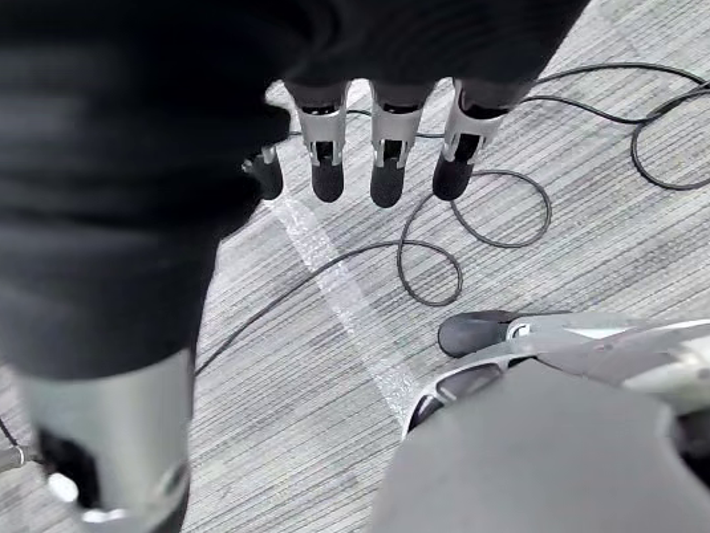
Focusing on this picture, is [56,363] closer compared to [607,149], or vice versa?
[56,363]

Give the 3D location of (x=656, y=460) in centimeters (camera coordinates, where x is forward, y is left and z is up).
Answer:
(11.7, -8.1, -5.3)

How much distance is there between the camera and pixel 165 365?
66mm

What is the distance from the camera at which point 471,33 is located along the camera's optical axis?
0.263ft

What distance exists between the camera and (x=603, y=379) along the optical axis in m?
0.167

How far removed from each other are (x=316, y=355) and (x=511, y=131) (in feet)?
1.407

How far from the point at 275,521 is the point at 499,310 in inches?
17.75

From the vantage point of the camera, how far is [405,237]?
602 mm

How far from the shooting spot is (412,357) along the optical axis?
0.586 metres

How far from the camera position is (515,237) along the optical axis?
57.9 cm

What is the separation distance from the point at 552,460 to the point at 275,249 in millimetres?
532

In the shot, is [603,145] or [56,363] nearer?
[56,363]

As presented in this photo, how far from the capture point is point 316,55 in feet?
0.252

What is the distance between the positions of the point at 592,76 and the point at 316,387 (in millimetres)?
584

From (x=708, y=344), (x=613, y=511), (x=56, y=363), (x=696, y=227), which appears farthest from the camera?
(x=696, y=227)

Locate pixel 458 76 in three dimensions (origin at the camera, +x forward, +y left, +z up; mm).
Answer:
(96, -24, 45)

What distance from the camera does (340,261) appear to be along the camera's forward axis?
61.1 cm

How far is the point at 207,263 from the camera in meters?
0.063

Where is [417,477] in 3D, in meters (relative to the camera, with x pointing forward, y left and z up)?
(0.182, -0.027, -0.094)

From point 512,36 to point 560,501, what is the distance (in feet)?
0.406

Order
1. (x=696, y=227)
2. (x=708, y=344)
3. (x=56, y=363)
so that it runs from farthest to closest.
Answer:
(x=696, y=227) > (x=708, y=344) > (x=56, y=363)

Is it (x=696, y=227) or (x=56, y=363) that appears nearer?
(x=56, y=363)

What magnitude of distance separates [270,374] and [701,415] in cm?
55.4
